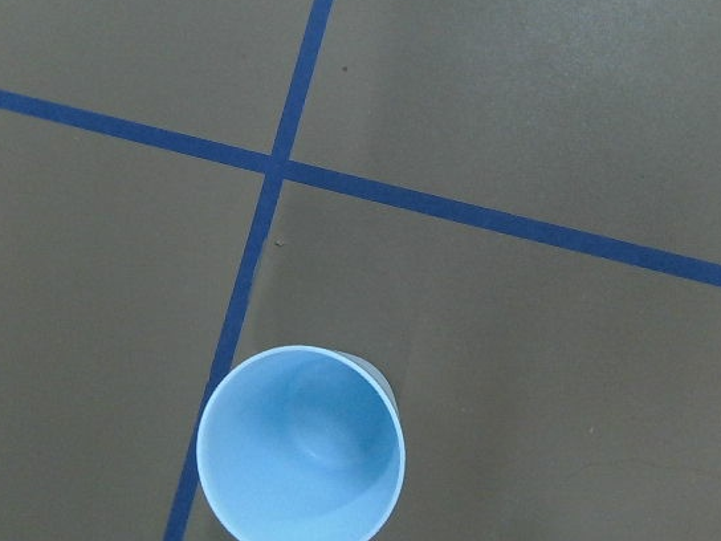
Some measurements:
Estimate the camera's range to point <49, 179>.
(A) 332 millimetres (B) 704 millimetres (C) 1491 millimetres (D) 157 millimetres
(A)
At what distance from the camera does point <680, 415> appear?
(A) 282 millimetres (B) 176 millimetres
(A)
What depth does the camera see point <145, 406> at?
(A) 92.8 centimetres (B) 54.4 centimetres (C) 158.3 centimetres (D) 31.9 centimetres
(D)
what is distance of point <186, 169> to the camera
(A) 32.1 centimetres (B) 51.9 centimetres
(A)
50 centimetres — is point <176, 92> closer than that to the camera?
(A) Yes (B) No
(A)
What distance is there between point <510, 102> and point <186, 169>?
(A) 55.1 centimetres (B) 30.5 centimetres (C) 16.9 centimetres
(C)
